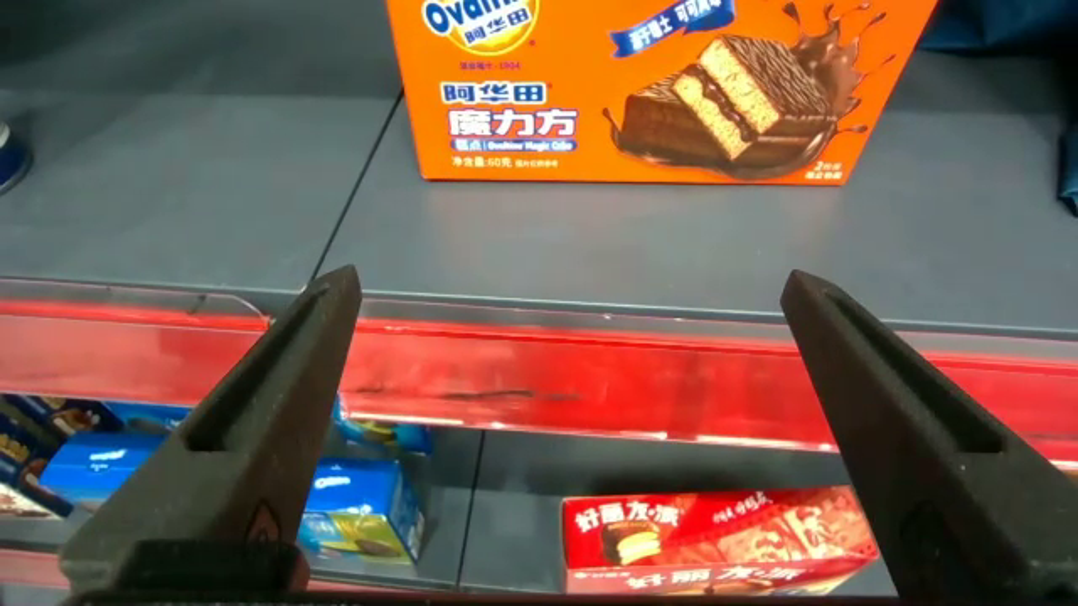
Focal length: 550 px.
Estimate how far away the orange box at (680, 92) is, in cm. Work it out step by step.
Real size ≈ 17.6 cm
Opposite edges: (406, 92), (890, 92)
Apparent size = 890 - 406 = 484 px
Distance from the camera = focal length × real size / apparent size = 550 × 17.6 / 484 = 20.0 cm
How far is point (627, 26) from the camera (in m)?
0.184
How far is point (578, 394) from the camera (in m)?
0.195
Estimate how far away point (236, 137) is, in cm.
26.3
